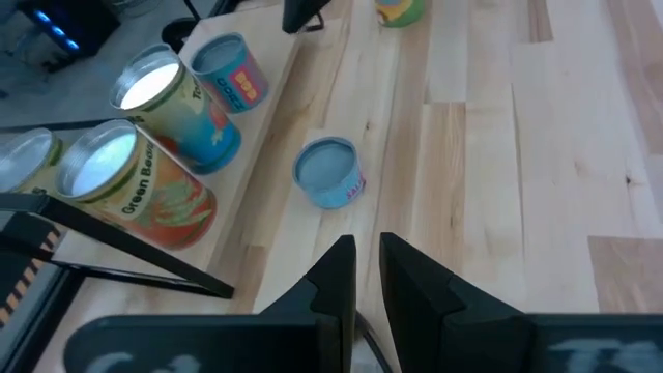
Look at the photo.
Is the point at (541, 92) in excess of 20 centimeters from the lens? Yes
Can you tell how far the point at (190, 241) is from the camera? Reply in plain English. The camera is 29.8 centimeters from the point at (190, 241).
In this picture, how far from the camera is the point at (22, 335)? Reply in plain English. I'd say 33.9 centimeters.
Depth reading at the point at (442, 62)? Reply in plain English. The point at (442, 62) sits about 39.5 centimeters away.
I want to know how far the point at (263, 108) is from the camera. Reply in plain English. Roughly 37.4 centimeters.
Checking: how far is the point at (22, 18) from my camera right now? Reply in plain English. 250.6 centimeters or so.
The point at (611, 231) closer than 16 centimeters to the lens? No
In three-dimensional space, how far apart are the point at (541, 92) and the point at (263, 108)? Reply in plain English. 28.9 centimeters
